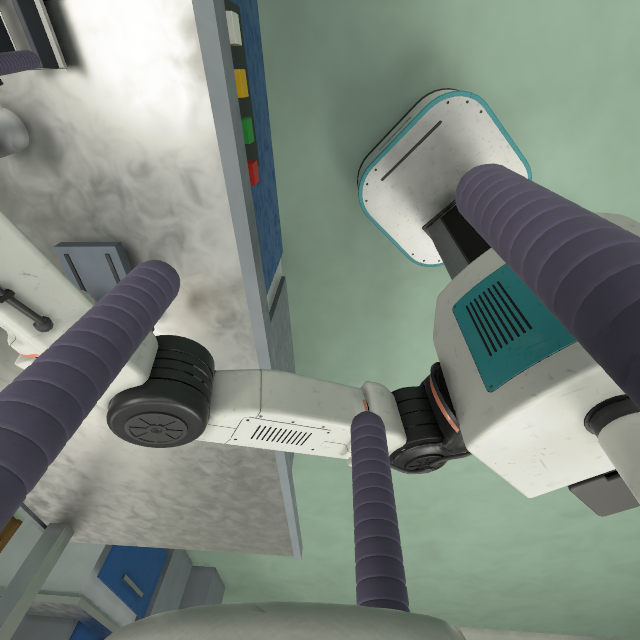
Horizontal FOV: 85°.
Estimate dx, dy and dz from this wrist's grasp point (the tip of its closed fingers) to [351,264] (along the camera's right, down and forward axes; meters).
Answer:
(0.149, -0.266, 1.547)

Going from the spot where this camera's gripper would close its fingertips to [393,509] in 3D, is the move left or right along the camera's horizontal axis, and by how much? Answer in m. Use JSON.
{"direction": "right", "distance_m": 0.024}

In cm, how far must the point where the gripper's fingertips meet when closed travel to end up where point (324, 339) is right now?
183.2

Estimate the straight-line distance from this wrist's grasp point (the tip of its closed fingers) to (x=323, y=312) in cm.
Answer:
172.2

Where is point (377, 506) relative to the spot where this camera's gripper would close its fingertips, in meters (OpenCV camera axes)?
(0.017, 0.075, -0.011)

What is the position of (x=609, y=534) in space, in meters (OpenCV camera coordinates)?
(2.501, 1.853, 2.991)

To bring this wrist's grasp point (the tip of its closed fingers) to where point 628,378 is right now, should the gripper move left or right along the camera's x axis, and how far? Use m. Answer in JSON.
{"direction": "right", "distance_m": 0.034}

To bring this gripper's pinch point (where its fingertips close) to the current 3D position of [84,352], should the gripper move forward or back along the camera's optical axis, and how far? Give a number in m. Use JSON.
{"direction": "back", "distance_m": 0.056}

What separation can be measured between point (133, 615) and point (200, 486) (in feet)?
9.877

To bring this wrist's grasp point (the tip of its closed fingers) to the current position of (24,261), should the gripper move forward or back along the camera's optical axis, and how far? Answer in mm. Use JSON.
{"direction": "forward", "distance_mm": 131}

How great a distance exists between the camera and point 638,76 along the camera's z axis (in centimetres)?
120.1

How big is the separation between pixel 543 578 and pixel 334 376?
3.546 metres

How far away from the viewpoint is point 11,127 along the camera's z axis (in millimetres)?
568

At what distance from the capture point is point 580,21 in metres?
1.130

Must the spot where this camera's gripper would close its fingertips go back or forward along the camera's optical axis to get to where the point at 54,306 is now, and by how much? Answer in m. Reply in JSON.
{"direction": "forward", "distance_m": 0.154}

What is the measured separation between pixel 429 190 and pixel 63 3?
41.09 inches

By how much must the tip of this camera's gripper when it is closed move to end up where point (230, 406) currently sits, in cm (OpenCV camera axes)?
(-11.1, 10.7, 27.0)

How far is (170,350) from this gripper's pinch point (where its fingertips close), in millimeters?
318

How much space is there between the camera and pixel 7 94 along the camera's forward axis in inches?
22.40

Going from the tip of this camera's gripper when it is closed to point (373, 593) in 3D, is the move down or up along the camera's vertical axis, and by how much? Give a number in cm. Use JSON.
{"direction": "down", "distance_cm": 9.0}
